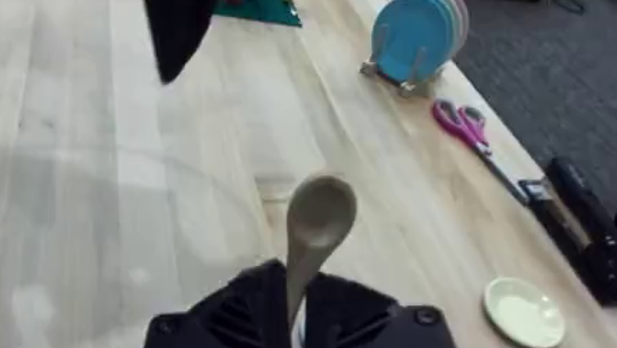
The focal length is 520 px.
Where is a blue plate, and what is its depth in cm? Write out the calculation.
Pixel: (417, 19)
Opposite edges: (371, 40), (453, 33)
Size in pixels = √((453 - 371)² + (40 - 33)²) = 82 px
Physical size ≈ 11.6 cm
Distance from the camera = focal length · physical size / size in pixels = 520 · 11.6 / 82 = 73.6 cm
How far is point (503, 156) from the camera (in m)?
0.693
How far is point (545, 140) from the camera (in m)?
2.546
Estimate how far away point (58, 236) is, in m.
0.435
